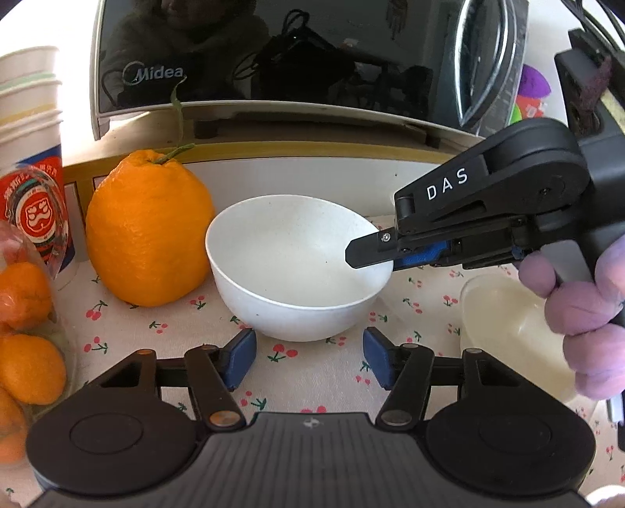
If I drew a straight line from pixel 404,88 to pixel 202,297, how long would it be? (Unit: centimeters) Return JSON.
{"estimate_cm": 26.8}
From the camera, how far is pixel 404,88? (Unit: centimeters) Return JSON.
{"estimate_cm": 24.1}
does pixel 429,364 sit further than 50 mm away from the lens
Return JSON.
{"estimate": true}
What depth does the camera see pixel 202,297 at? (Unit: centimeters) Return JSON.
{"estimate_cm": 19.8}
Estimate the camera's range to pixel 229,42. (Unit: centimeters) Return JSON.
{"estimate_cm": 15.6}
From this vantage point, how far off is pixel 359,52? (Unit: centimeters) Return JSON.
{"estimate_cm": 20.3}
